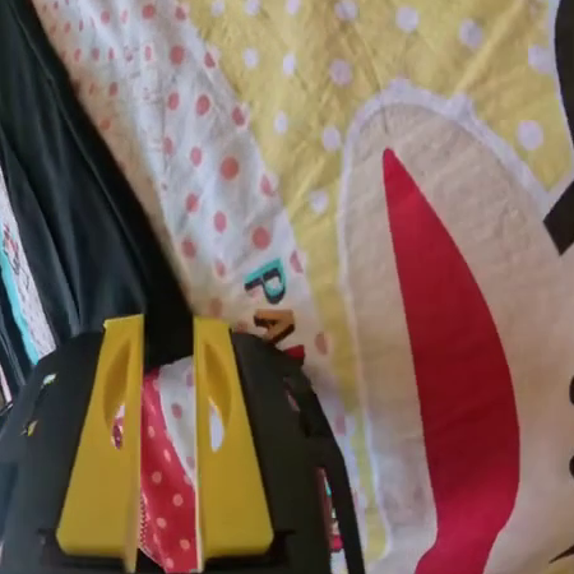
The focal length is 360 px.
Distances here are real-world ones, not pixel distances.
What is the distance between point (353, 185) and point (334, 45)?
40mm

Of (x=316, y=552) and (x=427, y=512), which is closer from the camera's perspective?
(x=316, y=552)

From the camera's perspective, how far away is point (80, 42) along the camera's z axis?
5.90 inches

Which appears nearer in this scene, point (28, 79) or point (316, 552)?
point (316, 552)

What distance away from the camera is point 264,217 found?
0.117 meters

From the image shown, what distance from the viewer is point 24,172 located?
20.8cm

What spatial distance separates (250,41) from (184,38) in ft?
0.104

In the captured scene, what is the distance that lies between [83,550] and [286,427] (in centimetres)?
5.2

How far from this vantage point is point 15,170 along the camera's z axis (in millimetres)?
216

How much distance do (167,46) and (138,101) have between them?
1.17 inches

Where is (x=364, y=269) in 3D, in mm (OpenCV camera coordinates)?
(21, -5, 101)

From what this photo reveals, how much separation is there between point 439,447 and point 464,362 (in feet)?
0.079

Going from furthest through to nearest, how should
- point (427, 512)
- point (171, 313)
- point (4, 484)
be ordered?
point (171, 313) > point (427, 512) > point (4, 484)

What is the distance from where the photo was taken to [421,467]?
3.70 inches

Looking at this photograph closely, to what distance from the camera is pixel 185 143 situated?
0.424ft

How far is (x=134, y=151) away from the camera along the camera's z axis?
14.7 cm

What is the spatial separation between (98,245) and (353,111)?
0.128 metres

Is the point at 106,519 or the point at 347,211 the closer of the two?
the point at 106,519

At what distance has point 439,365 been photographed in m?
0.091

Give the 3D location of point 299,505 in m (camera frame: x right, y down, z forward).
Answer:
(0.005, 0.043, 0.065)

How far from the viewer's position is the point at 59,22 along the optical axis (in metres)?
0.156

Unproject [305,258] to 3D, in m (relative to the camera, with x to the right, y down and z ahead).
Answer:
(0.006, -0.009, 0.111)

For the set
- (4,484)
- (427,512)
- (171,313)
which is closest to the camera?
(4,484)
